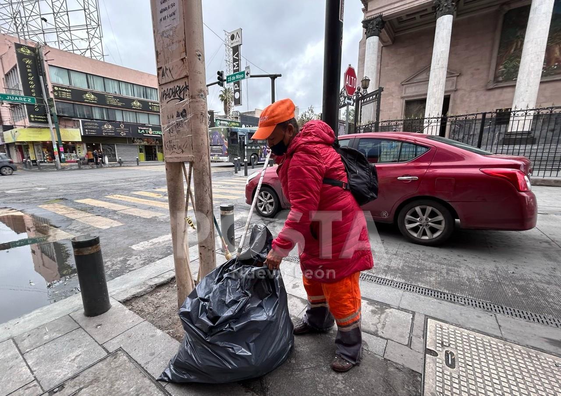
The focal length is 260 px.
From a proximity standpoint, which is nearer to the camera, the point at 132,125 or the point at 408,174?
the point at 408,174

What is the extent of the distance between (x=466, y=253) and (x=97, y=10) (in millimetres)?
45014

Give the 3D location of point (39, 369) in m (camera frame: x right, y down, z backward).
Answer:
(-1.73, 1.22, -1.89)

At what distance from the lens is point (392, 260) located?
3.69 m

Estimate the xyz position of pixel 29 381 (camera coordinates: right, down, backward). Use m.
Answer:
(-1.70, 1.24, -1.78)

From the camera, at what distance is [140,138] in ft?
116

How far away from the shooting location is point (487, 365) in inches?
73.1

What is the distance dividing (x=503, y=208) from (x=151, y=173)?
18187mm

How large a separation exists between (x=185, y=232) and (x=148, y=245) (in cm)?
248

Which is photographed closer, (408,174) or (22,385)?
(22,385)

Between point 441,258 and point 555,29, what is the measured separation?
732 inches

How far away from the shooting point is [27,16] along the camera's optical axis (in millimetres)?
31469

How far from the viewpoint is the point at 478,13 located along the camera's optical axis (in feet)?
51.7

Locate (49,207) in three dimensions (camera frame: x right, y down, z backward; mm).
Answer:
(-6501, 265, -7410)

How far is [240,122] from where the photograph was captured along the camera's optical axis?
151 ft

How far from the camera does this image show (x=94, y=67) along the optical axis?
99.6 ft

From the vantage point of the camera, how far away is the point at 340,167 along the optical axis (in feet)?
5.80

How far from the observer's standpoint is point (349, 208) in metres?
1.78

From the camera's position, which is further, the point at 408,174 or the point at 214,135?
the point at 214,135

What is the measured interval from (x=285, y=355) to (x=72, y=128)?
35.9 meters

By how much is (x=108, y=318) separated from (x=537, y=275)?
4.76 meters

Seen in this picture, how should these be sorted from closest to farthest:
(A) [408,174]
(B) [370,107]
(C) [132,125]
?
1. (A) [408,174]
2. (B) [370,107]
3. (C) [132,125]

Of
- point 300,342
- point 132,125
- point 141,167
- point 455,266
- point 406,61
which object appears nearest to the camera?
point 300,342
